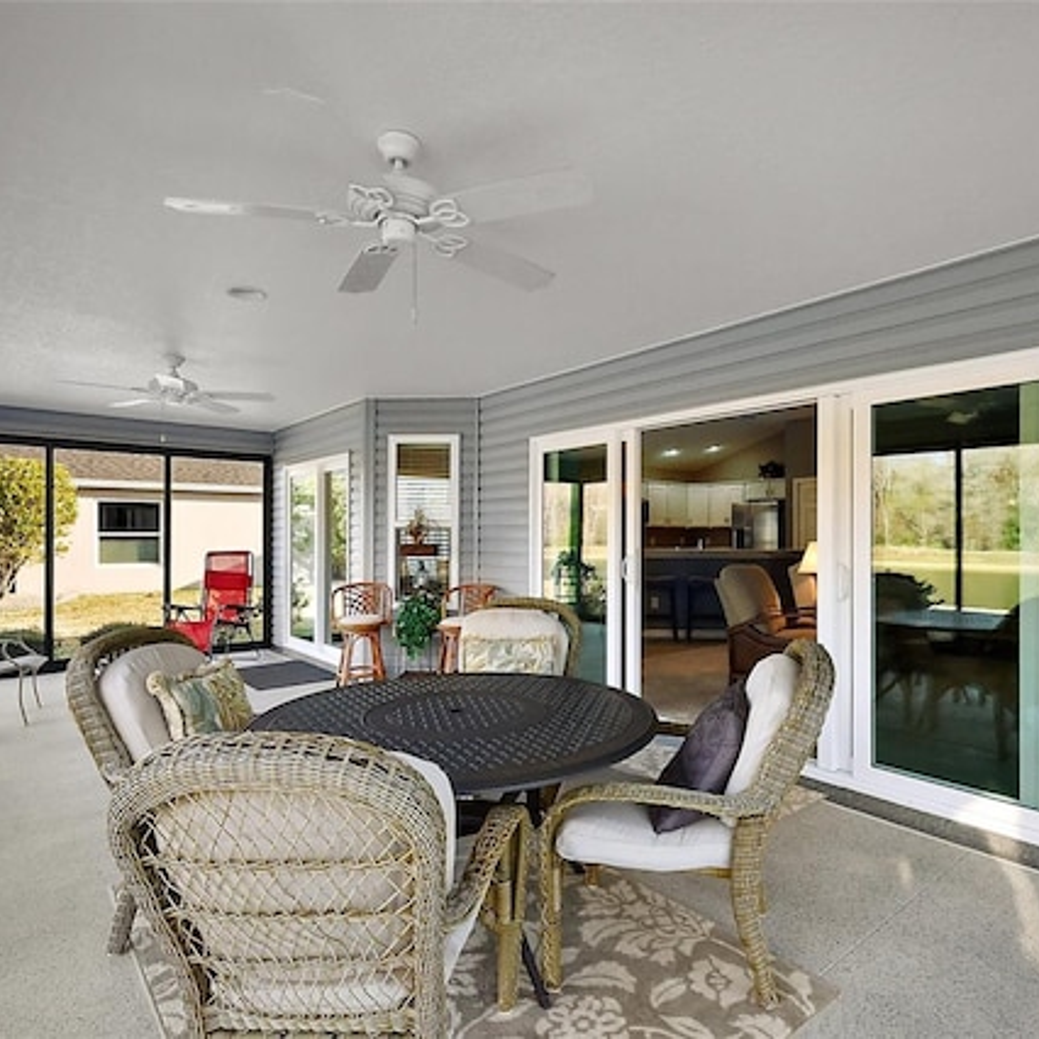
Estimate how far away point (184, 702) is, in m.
2.186
